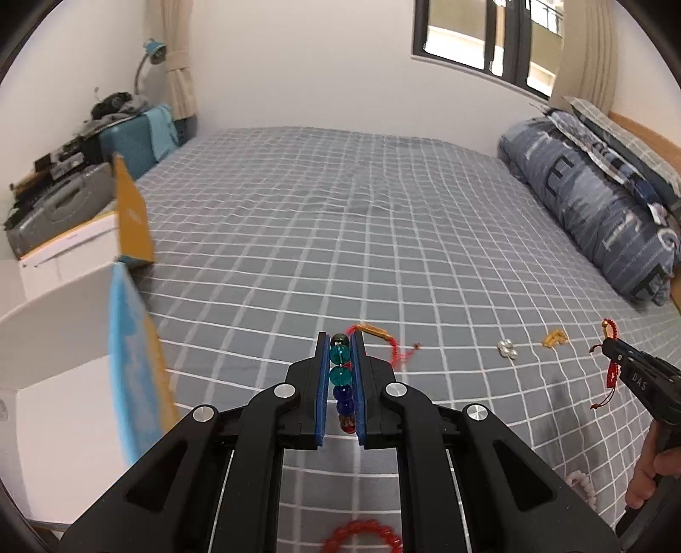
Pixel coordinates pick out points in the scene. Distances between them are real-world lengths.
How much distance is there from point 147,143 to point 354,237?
930 mm

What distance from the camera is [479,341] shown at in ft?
0.969

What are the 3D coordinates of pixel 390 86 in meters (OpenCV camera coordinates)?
(0.206, -0.775, 0.831)

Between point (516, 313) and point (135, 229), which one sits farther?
point (516, 313)

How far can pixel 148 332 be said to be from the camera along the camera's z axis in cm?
22.2

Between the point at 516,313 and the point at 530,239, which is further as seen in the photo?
the point at 530,239

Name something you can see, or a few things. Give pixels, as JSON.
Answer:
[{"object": "multicoloured bead bracelet", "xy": [341, 374]}, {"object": "teal suitcase", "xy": [128, 144]}, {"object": "pale pink bead bracelet", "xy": [583, 485]}, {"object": "red bead bracelet", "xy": [362, 538]}]

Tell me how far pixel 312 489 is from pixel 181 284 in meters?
0.321

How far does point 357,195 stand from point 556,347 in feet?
1.763

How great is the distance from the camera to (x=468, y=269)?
0.423 meters

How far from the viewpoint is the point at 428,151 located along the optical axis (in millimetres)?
879

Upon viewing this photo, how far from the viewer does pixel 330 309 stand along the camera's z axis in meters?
0.328

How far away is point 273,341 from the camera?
28.3cm

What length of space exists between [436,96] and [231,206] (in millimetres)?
918

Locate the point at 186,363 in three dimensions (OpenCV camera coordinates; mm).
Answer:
(-169, 93, 244)

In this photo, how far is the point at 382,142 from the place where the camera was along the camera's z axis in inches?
35.83

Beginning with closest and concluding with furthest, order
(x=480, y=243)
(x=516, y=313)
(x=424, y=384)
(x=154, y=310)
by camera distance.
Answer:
(x=424, y=384) → (x=154, y=310) → (x=516, y=313) → (x=480, y=243)

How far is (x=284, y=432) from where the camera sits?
6.1 cm
